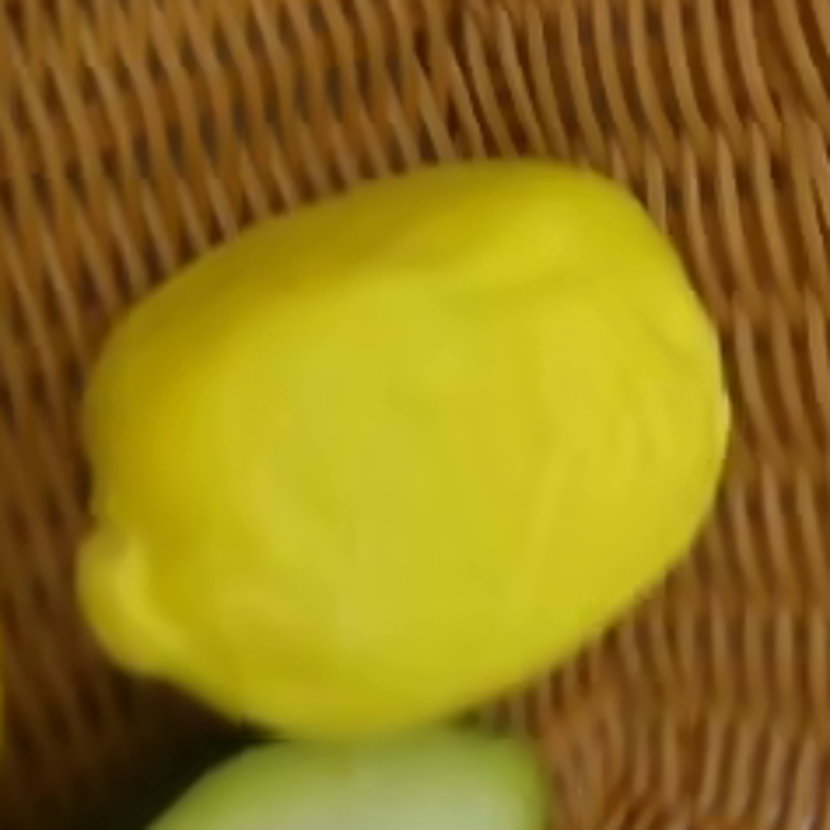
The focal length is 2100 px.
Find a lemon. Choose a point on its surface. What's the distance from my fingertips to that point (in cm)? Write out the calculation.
Where the fingertips would meet: pixel (210, 678), depth: about 12.0 cm
Lemon: pixel (404, 436), depth: about 22.1 cm
Ahead = object depth - fingertip depth = 22.1 - 12.0 = 10.1 cm
Right of the fingertips: about 2.4 cm
Down from the fingertips: about 0.1 cm
Distance = sqrt(ahead^2 + right^2 + down^2) = sqrt(10.1^2 + 2.4^2 + 0.1^2) = 10.4 cm
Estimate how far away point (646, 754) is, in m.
0.316
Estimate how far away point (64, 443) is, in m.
0.265
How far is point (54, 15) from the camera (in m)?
0.261
